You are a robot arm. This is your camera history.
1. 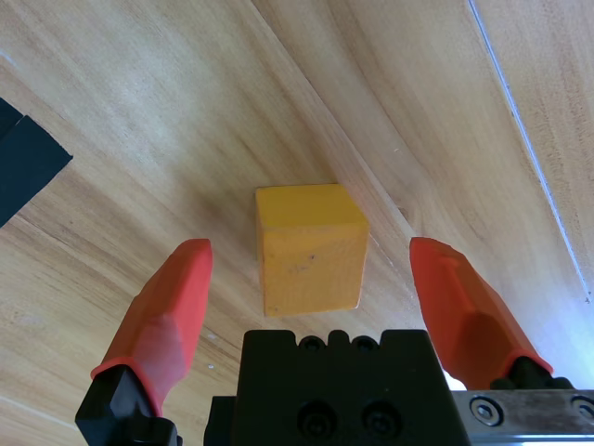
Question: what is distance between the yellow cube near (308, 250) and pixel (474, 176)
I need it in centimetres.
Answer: About 10.0 cm.

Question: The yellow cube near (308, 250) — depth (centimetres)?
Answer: The yellow cube near (308, 250) sits about 13.0 cm away.

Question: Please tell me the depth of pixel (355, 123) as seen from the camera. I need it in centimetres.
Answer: About 15.2 cm.

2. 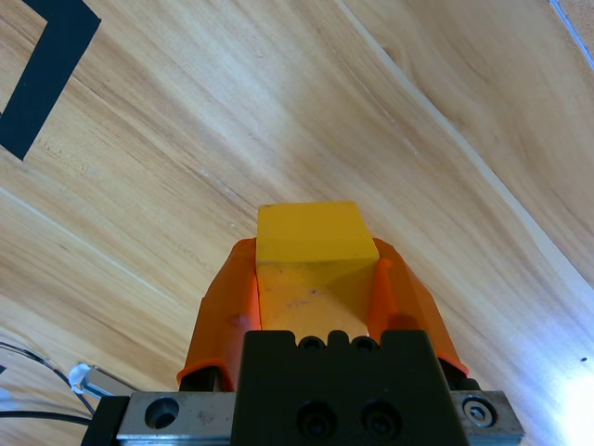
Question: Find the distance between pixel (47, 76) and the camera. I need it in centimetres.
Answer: Close to 19.4 cm.

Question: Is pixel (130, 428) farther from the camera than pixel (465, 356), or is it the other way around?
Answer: Pixel (465, 356), I'd say.

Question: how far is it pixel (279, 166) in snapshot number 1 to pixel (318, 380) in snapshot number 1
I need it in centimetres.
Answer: Looks like 10.2 cm.

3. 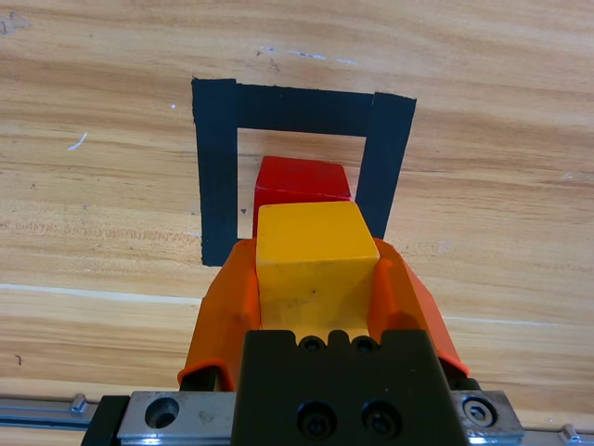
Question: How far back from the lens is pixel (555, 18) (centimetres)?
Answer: 14.9 cm, roughly.

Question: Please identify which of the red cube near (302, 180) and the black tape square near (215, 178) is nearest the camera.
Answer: That would be the red cube.

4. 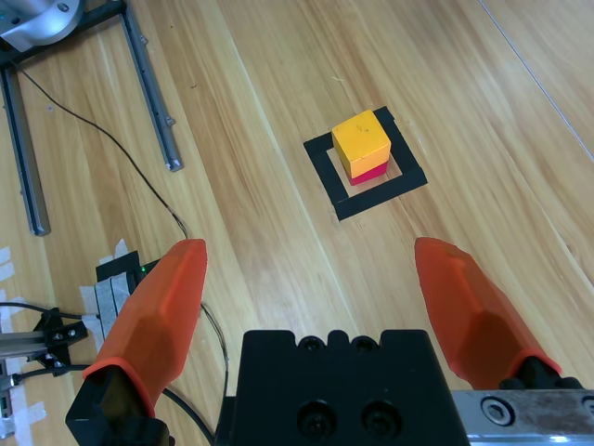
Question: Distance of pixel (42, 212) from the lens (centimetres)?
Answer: About 45.0 cm.

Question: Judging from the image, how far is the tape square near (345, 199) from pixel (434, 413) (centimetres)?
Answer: My estimate is 33.8 cm.

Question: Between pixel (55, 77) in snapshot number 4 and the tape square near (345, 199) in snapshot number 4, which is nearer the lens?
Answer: The nearer one is the tape square near (345, 199) in snapshot number 4.

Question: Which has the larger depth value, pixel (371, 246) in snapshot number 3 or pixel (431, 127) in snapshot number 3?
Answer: Pixel (431, 127) in snapshot number 3 lies farther out.

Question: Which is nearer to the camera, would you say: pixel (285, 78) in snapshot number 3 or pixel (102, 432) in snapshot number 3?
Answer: Pixel (102, 432) in snapshot number 3.

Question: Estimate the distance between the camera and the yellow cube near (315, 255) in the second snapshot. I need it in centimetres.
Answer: Estimated at 12.6 cm.

